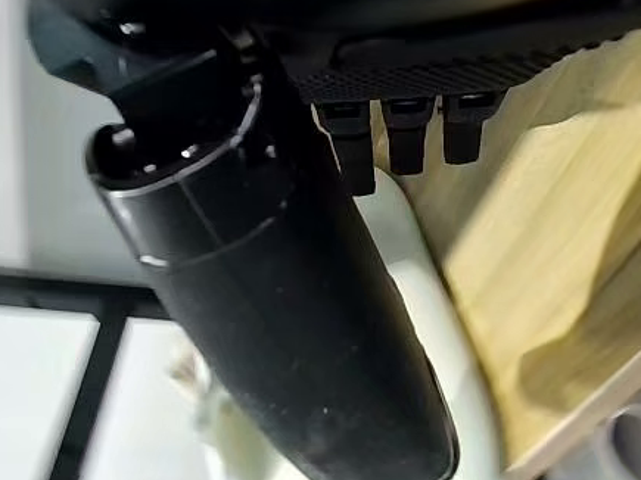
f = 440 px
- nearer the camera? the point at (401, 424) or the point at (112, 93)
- The point at (112, 93).
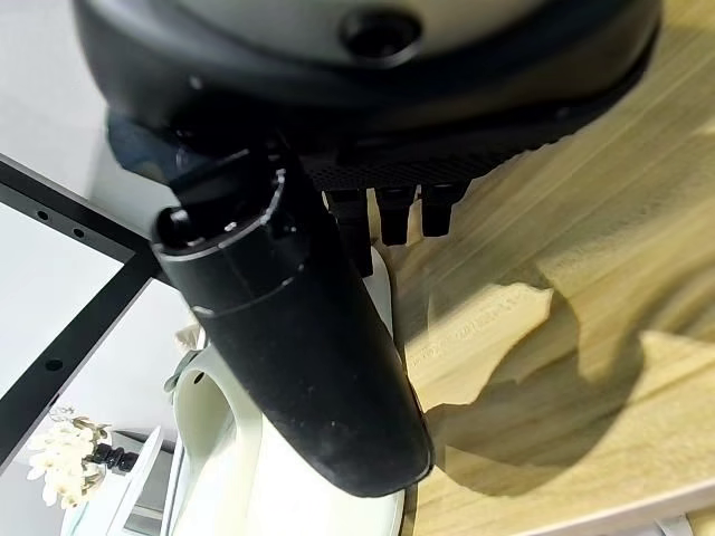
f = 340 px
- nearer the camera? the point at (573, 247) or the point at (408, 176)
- The point at (408, 176).
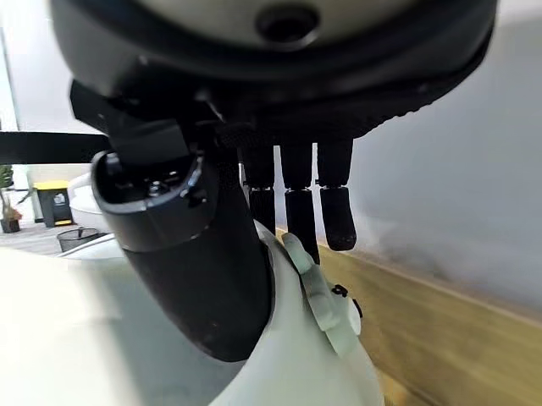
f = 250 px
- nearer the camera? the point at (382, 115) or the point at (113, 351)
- The point at (382, 115).
